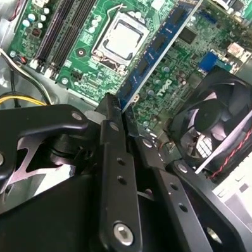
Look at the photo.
How far is point column 40, row 131 from me, looking through this camera? Reply in plain English.
Answer:
The camera is separated from point column 40, row 131 by 95 mm.
How far into the scene is the ram @ column 160, row 42, counting from the camera? Reply in plain English.
Answer:
In camera coordinates, the ram @ column 160, row 42 has a depth of 164 mm.
How far does the camera sit from point column 216, row 245? Reply in plain English.
Answer:
In this image, the depth of point column 216, row 245 is roughly 99 mm.
The processor socket @ column 122, row 38 to the black fan @ column 217, row 124, how far? Reply in plain English.
Answer:
The processor socket @ column 122, row 38 and the black fan @ column 217, row 124 are 148 mm apart.
Is the black fan @ column 217, row 124 farther from the camera than the processor socket @ column 122, row 38? True or false?
Answer:
false
What distance separates point column 219, row 40 from the camera? Reply in plain English.
Answer:
Point column 219, row 40 sits 330 mm from the camera.
